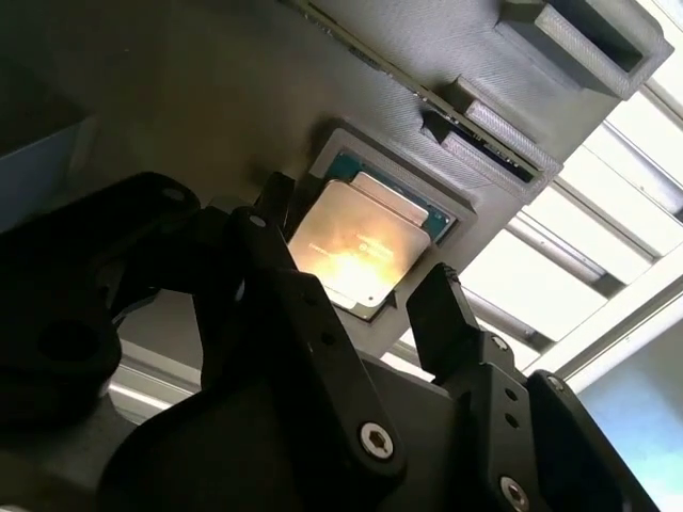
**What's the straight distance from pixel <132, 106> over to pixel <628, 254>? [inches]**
It's about 7.8 in.

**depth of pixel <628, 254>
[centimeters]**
17.6 cm or so.

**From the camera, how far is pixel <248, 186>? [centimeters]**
That's 14.9 cm.

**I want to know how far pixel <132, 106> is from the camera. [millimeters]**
Depth: 134 mm.

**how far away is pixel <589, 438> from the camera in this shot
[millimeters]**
Somewhere near 92 mm.

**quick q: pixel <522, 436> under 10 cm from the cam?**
yes

